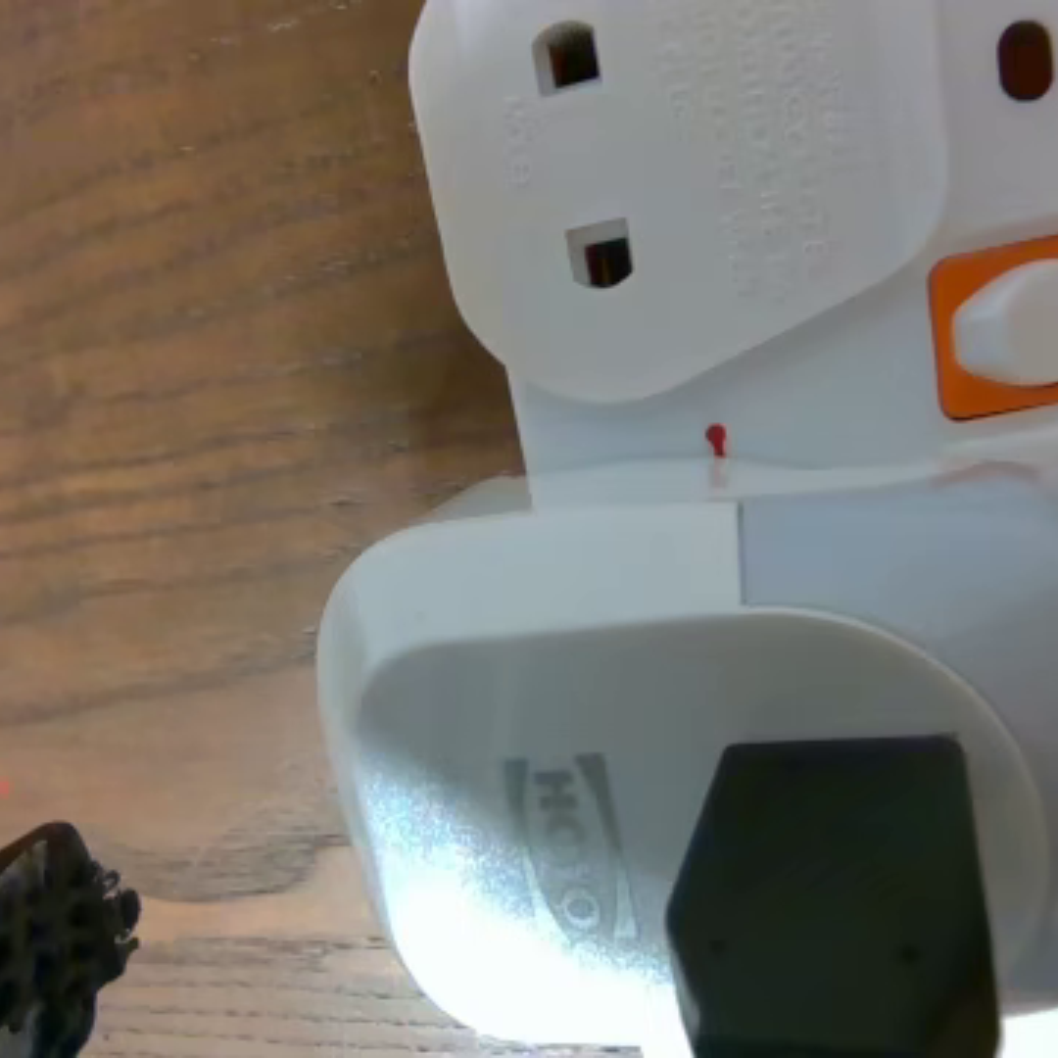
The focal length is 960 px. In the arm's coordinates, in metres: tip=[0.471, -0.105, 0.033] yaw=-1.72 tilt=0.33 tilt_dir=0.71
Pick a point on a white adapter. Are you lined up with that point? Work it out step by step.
White adapter: at (806, 204)
Going straight down, the gripper lands at: (538, 873)
Offset right in the image: about 0.022 m
Offset up in the image: about 0.064 m
Image right, in the arm's axes = (cos(yaw), sin(yaw)) = (cos(-1.72), sin(-1.72)) = (-0.149, -0.989)
Image up, in the arm's axes = (-sin(yaw), cos(yaw)) = (0.989, -0.149)
Move = offset right * image right + offset up * image up = 0.022 * (-0.149, -0.989) + 0.064 * (0.989, -0.149) = (0.060, -0.031) m
Target = tip + move = (0.471, -0.105) + (0.060, -0.031) = (0.531, -0.136) m
Length of the move = sqrt(0.060^2 + (-0.031)^2) = 0.068 m
Lined up (within 0.02 m)? 0.068 >= 0.02, so no
